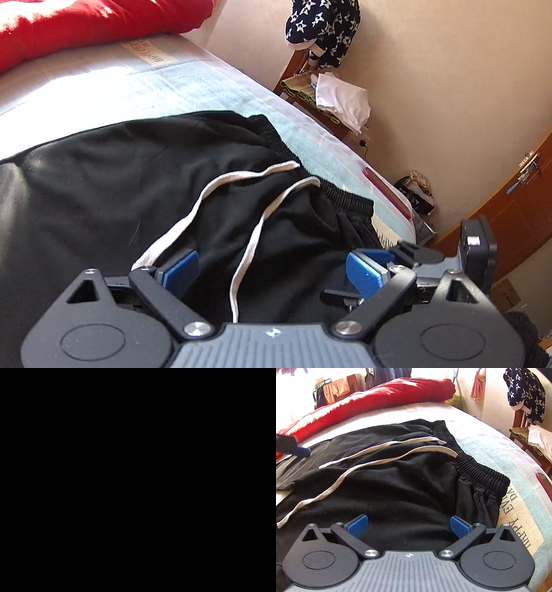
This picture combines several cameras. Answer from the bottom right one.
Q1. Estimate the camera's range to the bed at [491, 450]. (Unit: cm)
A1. 25.3 centimetres

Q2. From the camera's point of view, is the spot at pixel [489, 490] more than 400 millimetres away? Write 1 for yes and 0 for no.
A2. 0

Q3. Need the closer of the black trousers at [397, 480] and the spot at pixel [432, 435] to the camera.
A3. the black trousers at [397, 480]

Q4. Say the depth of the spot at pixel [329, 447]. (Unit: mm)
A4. 319 millimetres

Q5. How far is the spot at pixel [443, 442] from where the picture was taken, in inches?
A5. 8.9 inches

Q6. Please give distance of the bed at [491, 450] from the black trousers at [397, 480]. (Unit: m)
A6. 0.236 metres

